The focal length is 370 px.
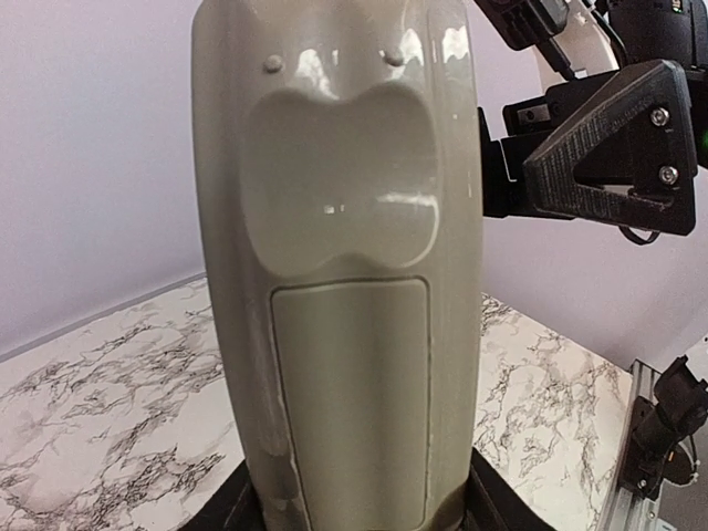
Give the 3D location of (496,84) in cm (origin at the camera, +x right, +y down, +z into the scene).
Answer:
(25.3, -35.2, 60.6)

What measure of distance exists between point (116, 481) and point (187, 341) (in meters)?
0.234

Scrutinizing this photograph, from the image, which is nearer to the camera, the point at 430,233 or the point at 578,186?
the point at 430,233

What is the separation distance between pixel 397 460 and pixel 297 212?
46 millimetres

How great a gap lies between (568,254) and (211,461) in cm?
65.5

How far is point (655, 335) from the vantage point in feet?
1.767

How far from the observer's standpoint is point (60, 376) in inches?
15.07

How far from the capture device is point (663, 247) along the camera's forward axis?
49.3 cm

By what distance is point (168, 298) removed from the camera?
0.565m

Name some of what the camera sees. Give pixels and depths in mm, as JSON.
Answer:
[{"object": "remote control", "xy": [343, 278], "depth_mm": 55}, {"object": "marbled counter", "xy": [100, 399], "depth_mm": 373}]

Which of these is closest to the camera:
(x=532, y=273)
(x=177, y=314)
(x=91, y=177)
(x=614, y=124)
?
(x=614, y=124)

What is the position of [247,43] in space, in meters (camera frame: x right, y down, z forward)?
(-0.017, -0.035, 0.048)

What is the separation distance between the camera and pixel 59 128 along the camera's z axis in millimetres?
366

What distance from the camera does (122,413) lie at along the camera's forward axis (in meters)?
0.367

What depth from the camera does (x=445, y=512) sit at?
0.070 metres

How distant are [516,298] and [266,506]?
0.736 meters

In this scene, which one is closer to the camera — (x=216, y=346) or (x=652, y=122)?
(x=652, y=122)

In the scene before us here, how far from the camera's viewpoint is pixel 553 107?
15.1 centimetres
